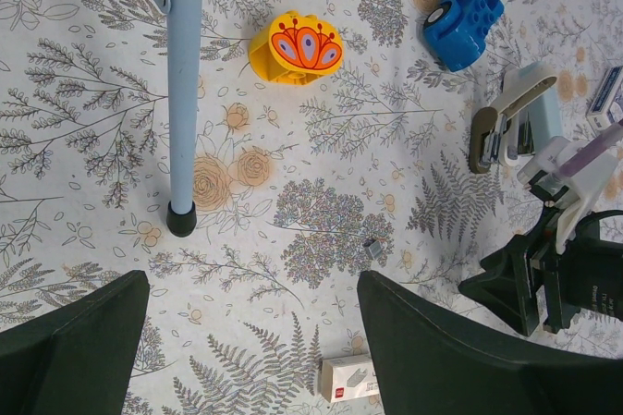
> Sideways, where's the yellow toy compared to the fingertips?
2.6 centimetres to the right
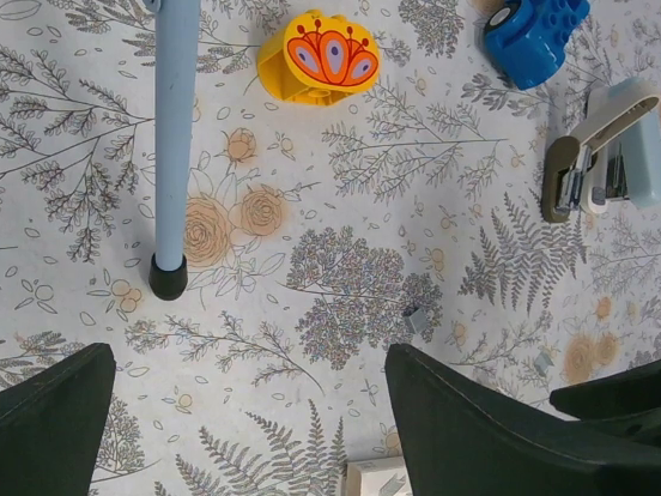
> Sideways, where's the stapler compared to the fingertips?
28.1 centimetres to the right
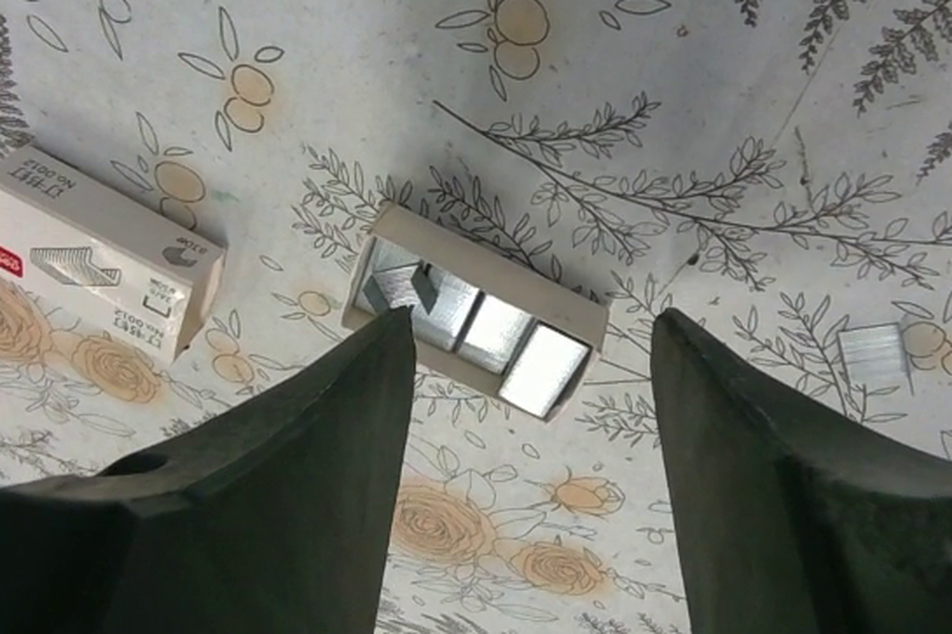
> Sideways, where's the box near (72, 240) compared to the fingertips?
10.6 centimetres to the left
